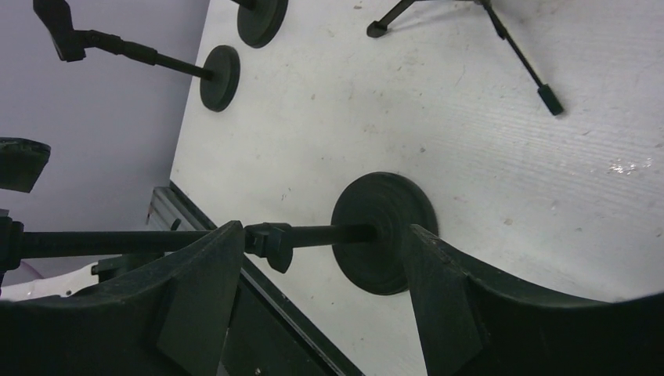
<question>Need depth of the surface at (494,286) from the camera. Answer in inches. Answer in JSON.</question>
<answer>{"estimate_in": 3.1}</answer>
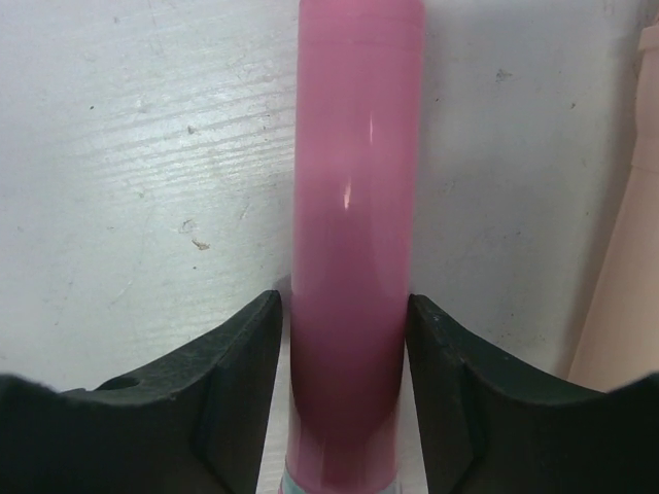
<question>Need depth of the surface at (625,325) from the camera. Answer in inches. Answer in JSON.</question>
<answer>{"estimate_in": 4.8}</answer>
